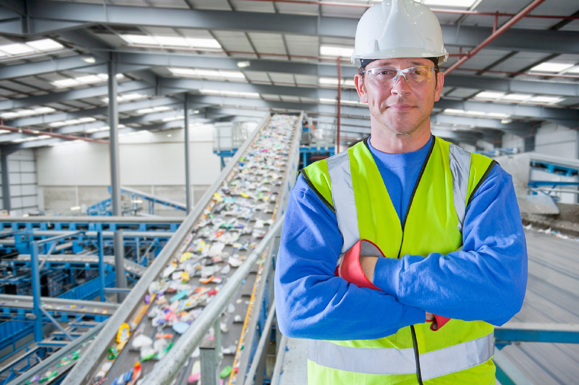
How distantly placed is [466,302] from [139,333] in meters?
2.95

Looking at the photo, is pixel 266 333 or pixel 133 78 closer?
pixel 266 333

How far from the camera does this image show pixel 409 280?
3.24 ft

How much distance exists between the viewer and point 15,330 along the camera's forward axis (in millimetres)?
7988

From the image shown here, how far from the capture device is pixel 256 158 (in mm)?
6855

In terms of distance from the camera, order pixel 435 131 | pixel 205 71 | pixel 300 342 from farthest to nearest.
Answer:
pixel 435 131 → pixel 205 71 → pixel 300 342

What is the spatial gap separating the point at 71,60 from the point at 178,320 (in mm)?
11223

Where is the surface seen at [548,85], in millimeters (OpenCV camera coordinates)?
(8003, -3295, 10328)

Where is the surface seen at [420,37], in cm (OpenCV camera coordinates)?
(50, -59, 127)

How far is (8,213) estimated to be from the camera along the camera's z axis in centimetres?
1911

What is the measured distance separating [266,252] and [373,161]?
9.34ft

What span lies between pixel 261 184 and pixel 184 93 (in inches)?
539

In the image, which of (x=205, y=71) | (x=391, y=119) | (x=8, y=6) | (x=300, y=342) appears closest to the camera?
(x=391, y=119)

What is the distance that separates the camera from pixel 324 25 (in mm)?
7840

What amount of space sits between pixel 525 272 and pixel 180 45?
38.2 feet

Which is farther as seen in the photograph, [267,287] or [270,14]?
[270,14]

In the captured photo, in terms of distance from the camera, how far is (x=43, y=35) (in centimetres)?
872

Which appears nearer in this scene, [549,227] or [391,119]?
[391,119]

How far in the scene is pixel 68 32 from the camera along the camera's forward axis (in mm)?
8984

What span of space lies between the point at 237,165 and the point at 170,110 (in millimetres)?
15469

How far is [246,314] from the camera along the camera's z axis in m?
3.19

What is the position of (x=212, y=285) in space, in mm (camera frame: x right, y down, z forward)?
(-827, 1005, 3615)

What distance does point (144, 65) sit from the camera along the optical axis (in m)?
11.3
